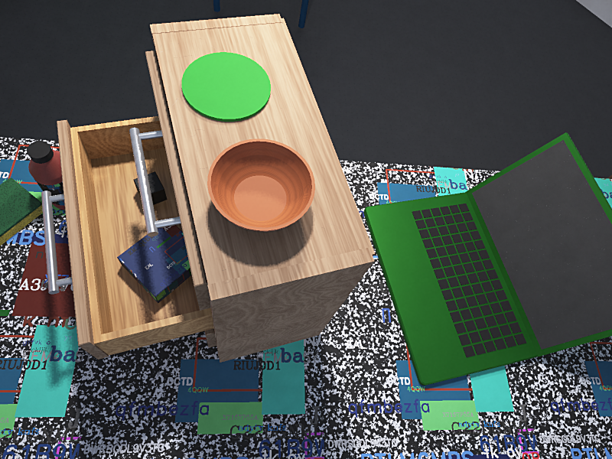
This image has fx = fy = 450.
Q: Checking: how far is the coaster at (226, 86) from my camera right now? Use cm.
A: It's roughly 48.9 cm from the lens.
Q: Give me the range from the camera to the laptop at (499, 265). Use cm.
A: Looks like 78.4 cm.
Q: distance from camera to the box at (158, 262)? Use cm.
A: It's roughly 56.5 cm from the lens.
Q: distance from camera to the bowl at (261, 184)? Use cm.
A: 44.1 cm.
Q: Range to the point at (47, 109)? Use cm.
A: 163.7 cm from the camera.
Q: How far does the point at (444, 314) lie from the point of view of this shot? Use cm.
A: 73.1 cm or so.
